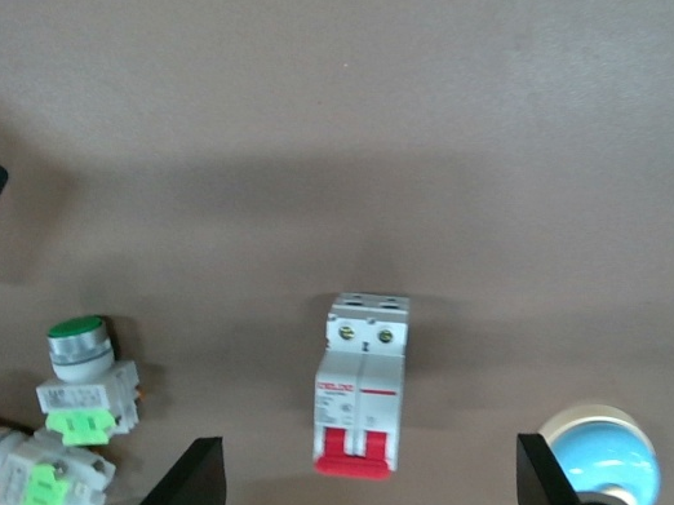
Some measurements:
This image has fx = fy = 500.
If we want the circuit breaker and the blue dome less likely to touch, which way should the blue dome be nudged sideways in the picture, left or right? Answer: right
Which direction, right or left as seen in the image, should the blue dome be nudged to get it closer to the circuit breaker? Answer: left
